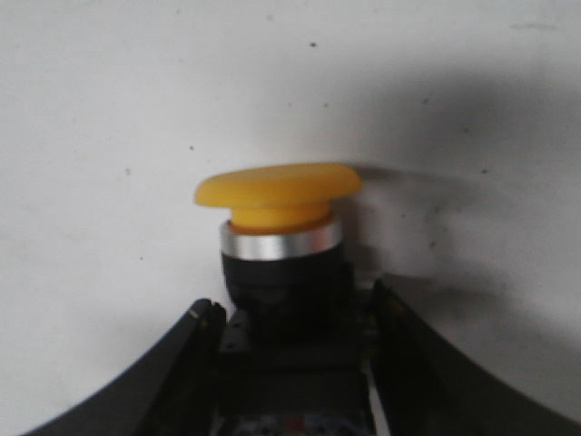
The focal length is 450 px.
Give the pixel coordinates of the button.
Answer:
(280, 238)

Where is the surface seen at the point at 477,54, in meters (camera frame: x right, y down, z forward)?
(0.044, -0.035, 0.104)

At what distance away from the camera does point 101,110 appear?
0.131 meters

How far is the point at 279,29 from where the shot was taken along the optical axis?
114 mm

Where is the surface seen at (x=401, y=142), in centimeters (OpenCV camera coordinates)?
(2.9, -1.6, 11.2)

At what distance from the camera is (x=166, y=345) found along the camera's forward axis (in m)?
0.089

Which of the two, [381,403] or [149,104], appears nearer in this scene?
[381,403]

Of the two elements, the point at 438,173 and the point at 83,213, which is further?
the point at 83,213

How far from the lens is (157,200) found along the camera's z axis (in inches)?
5.18

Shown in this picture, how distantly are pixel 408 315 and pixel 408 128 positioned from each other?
0.148ft

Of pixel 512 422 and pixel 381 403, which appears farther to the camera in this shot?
pixel 381 403

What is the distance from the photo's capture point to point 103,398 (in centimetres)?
7.2

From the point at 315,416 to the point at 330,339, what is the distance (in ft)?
0.051

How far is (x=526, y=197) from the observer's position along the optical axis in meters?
0.107

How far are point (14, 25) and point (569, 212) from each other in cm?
15.8

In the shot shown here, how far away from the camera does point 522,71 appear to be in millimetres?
103

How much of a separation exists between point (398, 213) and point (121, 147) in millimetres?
81

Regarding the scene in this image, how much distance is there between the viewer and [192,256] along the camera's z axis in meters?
0.132
